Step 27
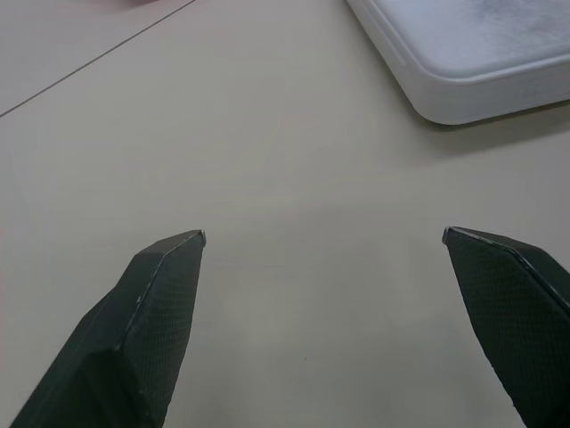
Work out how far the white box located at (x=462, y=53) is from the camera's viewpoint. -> 13 centimeters.
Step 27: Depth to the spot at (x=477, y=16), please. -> 14 centimeters.
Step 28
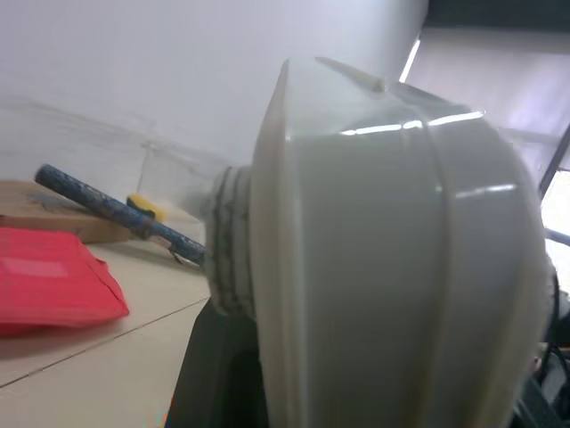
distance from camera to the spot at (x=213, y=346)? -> 6 centimeters.
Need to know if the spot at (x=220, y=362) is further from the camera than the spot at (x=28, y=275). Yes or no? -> No.
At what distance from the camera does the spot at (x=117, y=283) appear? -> 43 centimeters.
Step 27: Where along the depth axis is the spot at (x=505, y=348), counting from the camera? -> 7 centimeters.
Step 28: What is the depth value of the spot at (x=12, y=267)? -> 35 centimeters.
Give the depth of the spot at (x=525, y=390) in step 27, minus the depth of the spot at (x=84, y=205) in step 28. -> -48 centimeters.
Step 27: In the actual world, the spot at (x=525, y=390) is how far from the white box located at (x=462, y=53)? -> 12 centimeters.
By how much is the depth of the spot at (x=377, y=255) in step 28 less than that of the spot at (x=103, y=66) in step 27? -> 18 centimeters.
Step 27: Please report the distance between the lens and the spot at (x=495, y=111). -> 14 centimeters.
